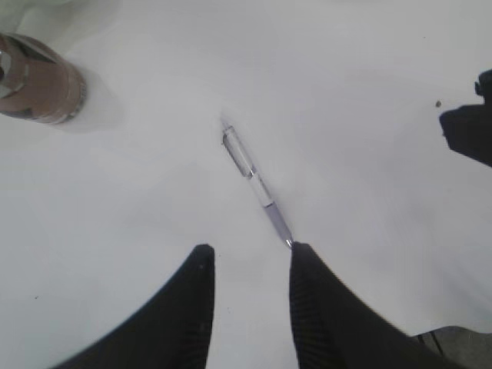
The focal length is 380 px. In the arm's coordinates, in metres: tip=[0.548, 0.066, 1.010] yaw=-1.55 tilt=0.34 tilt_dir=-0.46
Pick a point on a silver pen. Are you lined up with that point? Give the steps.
Silver pen: pixel (231, 141)
Going straight down, the gripper lands at: (207, 188)
Error right in the image: about 0.023 m
Error up in the image: about 0.046 m
Image right, in the arm's axes = (cos(yaw), sin(yaw)) = (cos(-1.55), sin(-1.55)) = (0.021, -1.000)
Image up, in the arm's axes = (-sin(yaw), cos(yaw)) = (1.000, 0.021)
Move = error right * image right + error up * image up = 0.023 * (0.021, -1.000) + 0.046 * (1.000, 0.021) = (0.046, -0.022) m
Goal = tip + move = (0.548, 0.066) + (0.046, -0.022) = (0.594, 0.044) m
Length of the move = sqrt(0.046^2 + (-0.022)^2) = 0.051 m
Lined up (within 0.02 m)? 0.051 >= 0.02, so no
